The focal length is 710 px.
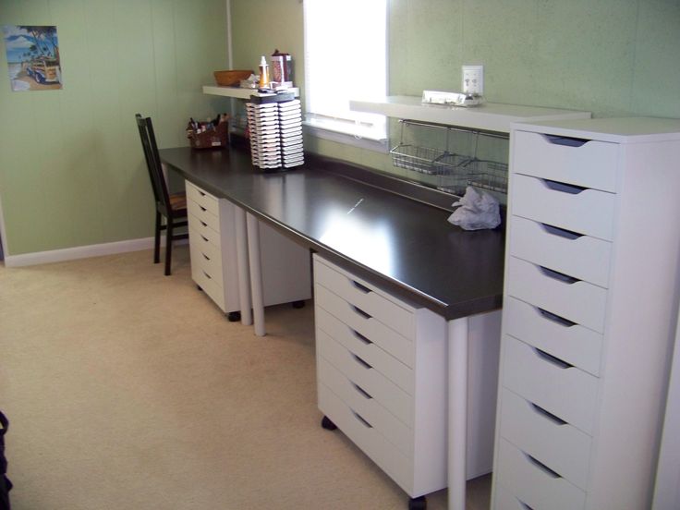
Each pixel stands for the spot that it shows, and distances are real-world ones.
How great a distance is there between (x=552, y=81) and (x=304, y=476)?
1594 mm

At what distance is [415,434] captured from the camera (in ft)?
7.09

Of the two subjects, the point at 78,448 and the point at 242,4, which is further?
the point at 242,4

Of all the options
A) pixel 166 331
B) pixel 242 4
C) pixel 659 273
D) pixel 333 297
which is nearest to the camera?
pixel 659 273

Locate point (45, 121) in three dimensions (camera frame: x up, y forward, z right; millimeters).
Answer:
(908, 4805, -2001)

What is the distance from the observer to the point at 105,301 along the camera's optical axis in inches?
168

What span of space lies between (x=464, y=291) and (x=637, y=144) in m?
0.62

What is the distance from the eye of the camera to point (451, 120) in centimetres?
242

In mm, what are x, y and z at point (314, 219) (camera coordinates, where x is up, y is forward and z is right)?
(144, 2867, -103)

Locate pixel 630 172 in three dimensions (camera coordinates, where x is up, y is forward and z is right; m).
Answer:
(0.18, 1.58, 0.65)

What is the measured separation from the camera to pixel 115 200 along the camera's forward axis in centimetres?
513

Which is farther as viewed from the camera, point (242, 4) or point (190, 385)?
point (242, 4)

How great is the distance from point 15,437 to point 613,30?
2611mm

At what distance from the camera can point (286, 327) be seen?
381 cm

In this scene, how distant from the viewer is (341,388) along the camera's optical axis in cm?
259

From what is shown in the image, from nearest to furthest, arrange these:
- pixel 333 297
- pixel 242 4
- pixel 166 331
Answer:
pixel 333 297 → pixel 166 331 → pixel 242 4

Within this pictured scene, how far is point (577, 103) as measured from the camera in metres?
2.23

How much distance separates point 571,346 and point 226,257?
236cm

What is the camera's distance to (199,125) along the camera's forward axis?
16.3ft

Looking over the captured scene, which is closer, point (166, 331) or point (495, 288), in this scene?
point (495, 288)

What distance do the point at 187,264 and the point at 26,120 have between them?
1435 millimetres

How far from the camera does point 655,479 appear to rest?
187 cm

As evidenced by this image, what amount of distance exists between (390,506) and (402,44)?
1919mm
